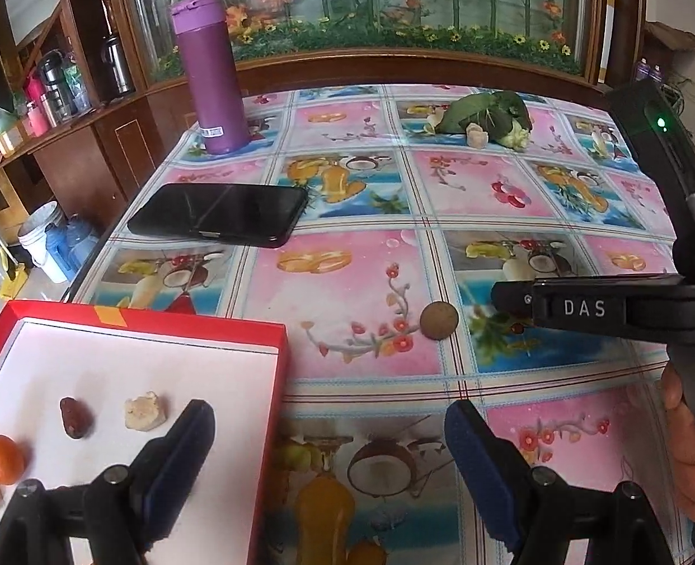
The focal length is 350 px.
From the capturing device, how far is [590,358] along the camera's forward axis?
18.5 cm

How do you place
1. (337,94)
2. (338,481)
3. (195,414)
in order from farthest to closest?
(337,94) → (338,481) → (195,414)

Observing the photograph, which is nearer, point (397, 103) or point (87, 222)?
point (397, 103)

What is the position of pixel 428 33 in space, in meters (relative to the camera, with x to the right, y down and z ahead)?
(0.305, -0.911, 0.991)

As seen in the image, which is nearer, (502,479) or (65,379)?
(502,479)

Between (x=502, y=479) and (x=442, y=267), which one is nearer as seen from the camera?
(x=502, y=479)

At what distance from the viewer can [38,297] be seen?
132.7cm

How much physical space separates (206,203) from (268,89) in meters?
1.017

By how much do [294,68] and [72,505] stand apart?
127.2cm

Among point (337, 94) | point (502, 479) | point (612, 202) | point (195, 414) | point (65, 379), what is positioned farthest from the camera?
point (337, 94)

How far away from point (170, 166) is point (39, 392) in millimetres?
311

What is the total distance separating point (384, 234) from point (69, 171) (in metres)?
1.537

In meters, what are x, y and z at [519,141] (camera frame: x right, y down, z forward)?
(0.215, -0.179, 0.366)

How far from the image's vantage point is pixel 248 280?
0.803 ft

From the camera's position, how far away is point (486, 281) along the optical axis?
0.234 meters

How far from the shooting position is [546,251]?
0.829 ft

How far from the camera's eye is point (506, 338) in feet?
0.659

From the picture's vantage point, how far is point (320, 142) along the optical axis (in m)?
0.401

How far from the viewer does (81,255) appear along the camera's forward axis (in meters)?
1.188

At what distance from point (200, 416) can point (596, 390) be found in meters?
0.220

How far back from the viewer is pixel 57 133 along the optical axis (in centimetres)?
93.2

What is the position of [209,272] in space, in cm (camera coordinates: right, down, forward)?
(-10.7, -0.9, 25.4)

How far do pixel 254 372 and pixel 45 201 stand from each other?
2.098 m
